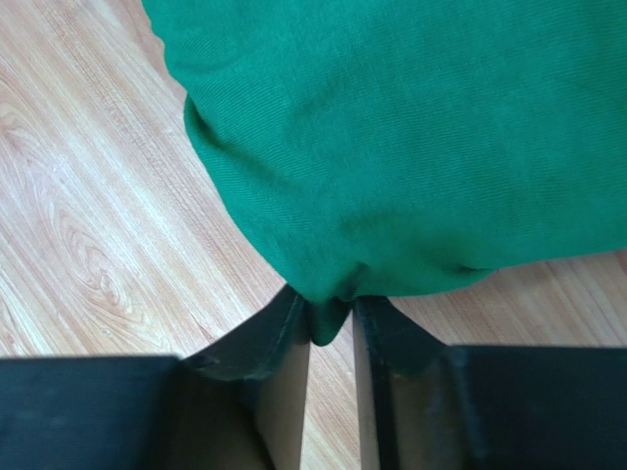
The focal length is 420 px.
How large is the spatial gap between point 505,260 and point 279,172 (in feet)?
0.197

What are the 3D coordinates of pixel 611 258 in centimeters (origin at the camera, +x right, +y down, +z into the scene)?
(9.0, 0.7, 12.3)

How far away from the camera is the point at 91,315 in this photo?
0.709 feet

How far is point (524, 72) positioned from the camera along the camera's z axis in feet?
0.278

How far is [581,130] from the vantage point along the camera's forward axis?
84mm

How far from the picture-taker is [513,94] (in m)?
0.086

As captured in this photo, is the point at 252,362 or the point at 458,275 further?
the point at 458,275

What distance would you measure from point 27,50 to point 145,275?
107mm

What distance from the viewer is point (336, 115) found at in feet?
0.316

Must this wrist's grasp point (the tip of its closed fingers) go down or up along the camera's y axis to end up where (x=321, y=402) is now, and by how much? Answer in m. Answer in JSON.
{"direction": "down", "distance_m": 0.055}

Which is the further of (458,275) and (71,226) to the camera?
(71,226)

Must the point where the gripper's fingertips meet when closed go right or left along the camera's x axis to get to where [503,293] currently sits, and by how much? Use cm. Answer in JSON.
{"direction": "right", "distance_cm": 5.7}

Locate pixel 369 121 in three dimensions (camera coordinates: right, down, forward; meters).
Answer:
(0.013, -0.026, 0.095)

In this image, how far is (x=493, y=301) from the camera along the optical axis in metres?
0.140

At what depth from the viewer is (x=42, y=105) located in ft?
0.615

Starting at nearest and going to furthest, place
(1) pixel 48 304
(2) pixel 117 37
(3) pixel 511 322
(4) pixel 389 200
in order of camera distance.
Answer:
(4) pixel 389 200, (3) pixel 511 322, (2) pixel 117 37, (1) pixel 48 304

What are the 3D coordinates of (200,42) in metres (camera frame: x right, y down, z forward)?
(-0.029, -0.049, 0.108)

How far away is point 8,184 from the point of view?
0.210m

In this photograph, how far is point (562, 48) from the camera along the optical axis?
82 mm

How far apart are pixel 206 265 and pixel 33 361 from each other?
0.146 metres

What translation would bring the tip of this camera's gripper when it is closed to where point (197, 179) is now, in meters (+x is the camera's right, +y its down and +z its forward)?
(-0.052, -0.038, 0.020)

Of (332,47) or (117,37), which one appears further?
(117,37)

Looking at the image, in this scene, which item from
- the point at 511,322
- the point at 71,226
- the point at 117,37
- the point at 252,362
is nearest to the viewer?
the point at 252,362

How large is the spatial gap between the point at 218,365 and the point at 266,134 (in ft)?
0.185

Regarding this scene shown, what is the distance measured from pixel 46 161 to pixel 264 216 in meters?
0.144

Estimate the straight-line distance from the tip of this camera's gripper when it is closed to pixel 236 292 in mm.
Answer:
48

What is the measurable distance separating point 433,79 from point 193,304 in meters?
0.142
